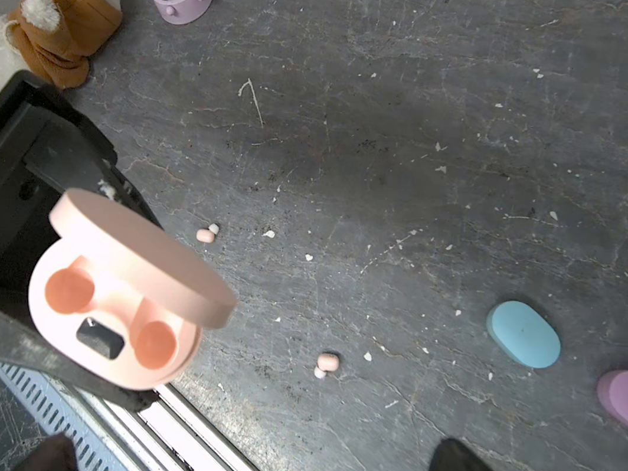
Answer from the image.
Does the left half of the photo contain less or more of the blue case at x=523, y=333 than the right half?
less
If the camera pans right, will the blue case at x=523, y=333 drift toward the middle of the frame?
yes
